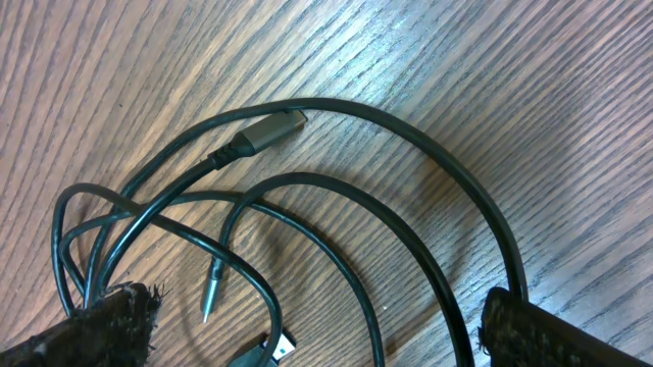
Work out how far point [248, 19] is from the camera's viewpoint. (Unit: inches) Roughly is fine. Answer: roughly 6 in
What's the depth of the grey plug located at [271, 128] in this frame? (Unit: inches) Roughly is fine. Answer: roughly 5 in
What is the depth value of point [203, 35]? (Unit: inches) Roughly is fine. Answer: roughly 6 in
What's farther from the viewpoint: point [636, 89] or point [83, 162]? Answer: point [83, 162]
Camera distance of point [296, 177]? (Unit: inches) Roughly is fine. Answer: roughly 6 in
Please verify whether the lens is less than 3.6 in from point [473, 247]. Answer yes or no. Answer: no
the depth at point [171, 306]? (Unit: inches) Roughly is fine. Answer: roughly 7 in
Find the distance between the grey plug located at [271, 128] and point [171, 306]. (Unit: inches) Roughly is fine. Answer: roughly 5 in
